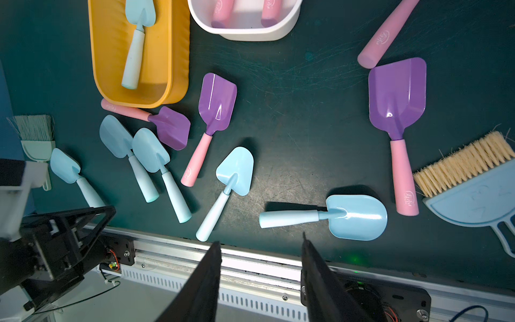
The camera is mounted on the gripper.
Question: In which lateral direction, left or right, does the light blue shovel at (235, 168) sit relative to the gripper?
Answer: left

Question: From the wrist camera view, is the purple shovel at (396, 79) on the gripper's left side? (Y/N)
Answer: N

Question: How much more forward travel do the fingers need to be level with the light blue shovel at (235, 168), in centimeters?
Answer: 22.4 centimeters

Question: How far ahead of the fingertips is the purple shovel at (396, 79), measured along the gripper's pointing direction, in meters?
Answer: 0.202 meters

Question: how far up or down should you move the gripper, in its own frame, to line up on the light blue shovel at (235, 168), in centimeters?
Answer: down by 8.5 centimeters

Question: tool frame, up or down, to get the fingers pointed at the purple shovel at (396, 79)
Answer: up

